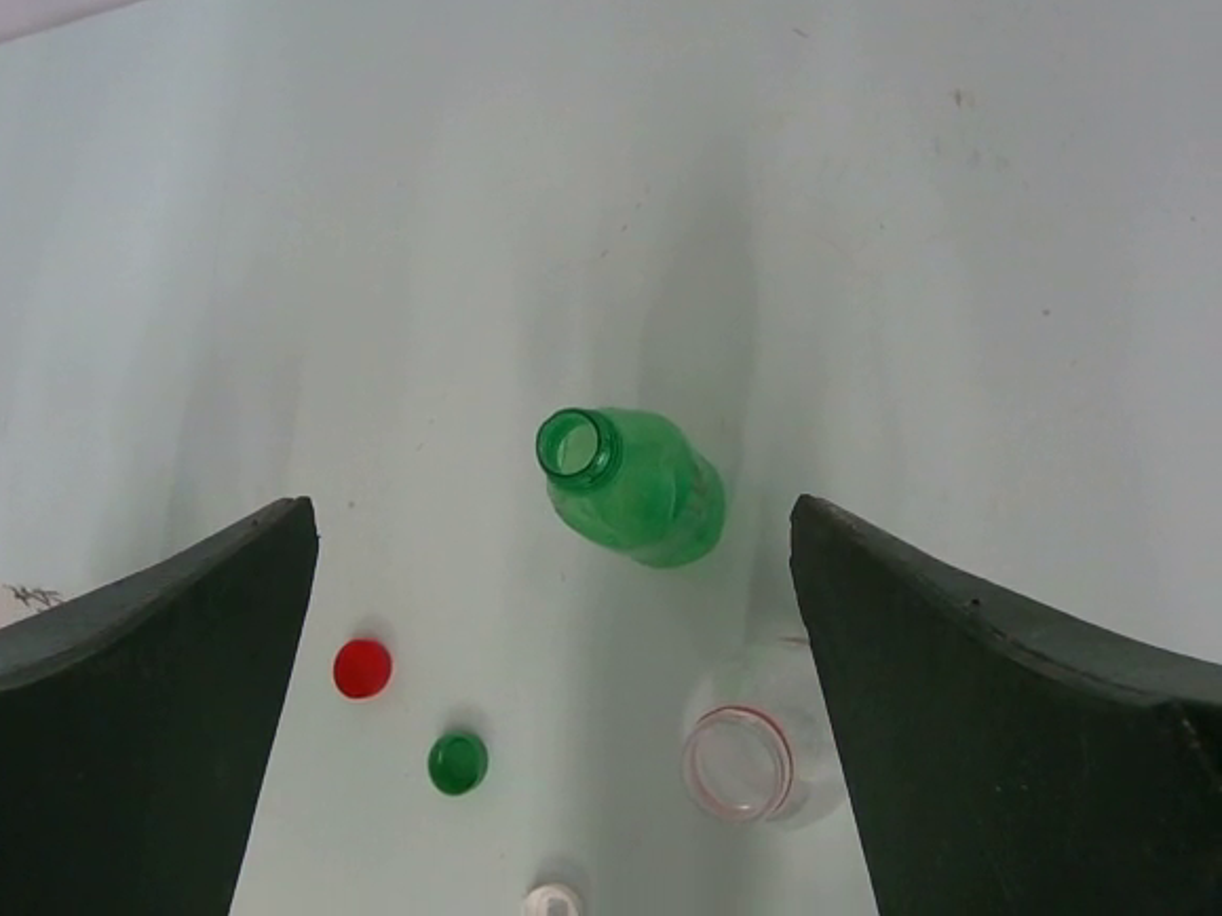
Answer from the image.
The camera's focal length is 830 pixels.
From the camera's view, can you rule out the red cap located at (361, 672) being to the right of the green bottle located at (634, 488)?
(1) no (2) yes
(2) yes

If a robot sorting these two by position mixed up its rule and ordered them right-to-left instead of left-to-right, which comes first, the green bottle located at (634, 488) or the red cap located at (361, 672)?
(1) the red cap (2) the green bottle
(2) the green bottle

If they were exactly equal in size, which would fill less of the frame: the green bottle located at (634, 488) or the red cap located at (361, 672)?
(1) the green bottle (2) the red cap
(2) the red cap

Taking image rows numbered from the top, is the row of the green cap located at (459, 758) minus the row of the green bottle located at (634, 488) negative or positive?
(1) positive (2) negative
(1) positive

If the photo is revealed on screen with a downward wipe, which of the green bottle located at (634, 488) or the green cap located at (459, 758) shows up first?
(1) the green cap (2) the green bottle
(2) the green bottle

